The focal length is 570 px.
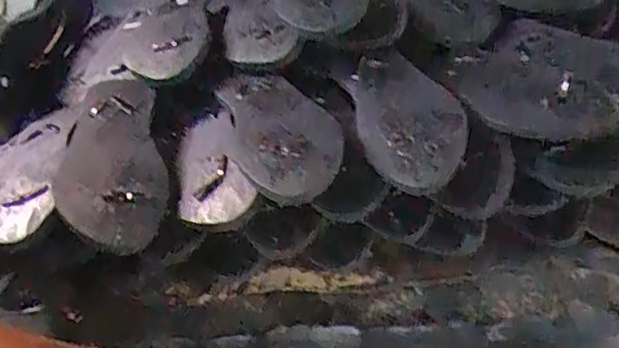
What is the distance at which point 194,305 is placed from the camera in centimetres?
52.4

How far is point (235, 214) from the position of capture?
0.46 meters

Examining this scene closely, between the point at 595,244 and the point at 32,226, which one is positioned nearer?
the point at 32,226

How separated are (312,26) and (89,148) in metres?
0.27

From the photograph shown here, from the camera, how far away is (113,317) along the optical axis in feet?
1.71

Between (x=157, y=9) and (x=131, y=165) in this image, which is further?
(x=157, y=9)

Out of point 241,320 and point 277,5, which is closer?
point 241,320

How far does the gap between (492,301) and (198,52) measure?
0.39 metres

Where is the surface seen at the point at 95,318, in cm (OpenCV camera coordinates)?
(-19.7, 13.4, 52.4)

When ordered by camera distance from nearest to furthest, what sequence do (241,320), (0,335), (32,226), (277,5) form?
(0,335) < (32,226) < (241,320) < (277,5)

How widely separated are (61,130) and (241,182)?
0.23 m

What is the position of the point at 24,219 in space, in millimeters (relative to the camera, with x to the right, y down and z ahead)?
(-237, 38, 473)

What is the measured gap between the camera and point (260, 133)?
49.9 cm

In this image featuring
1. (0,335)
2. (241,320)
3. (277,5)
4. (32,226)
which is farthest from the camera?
(277,5)

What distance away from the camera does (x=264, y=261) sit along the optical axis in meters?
0.52

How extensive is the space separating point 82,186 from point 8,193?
9.1cm

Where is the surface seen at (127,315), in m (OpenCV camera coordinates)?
(-0.166, 0.129, 0.518)

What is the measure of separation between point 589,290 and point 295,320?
26.7 centimetres

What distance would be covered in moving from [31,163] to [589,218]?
537 millimetres

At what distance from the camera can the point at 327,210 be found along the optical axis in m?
0.48

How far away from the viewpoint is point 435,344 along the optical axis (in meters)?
0.49

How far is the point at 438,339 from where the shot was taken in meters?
0.50

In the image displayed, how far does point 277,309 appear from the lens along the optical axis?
1.693 ft
